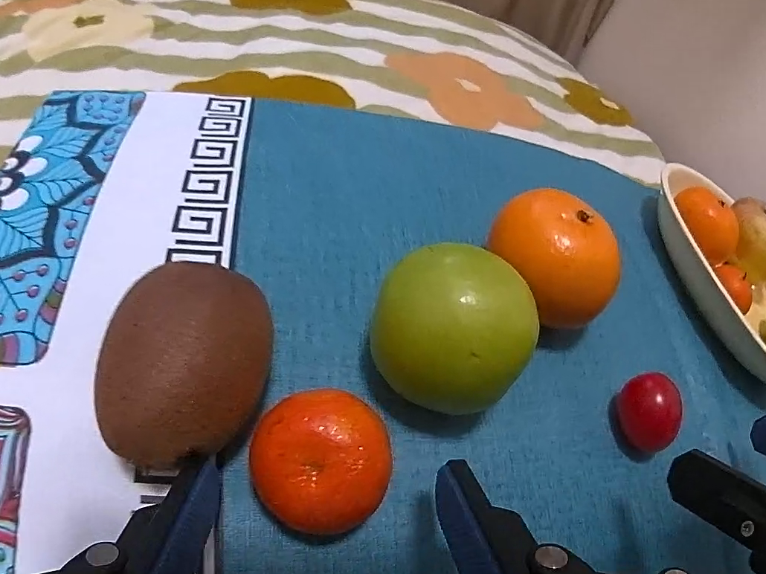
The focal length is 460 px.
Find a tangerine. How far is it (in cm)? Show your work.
Pixel: (321, 459)
Endpoints: (248, 461), (392, 461)
Apparent size = 392 - 248 = 144 px
Actual size ≈ 3.7 cm
Distance = focal length · actual size / apparent size = 460 · 3.7 / 144 = 11.8 cm
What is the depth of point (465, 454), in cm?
14.8
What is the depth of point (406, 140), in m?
0.239
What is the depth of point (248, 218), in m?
0.184
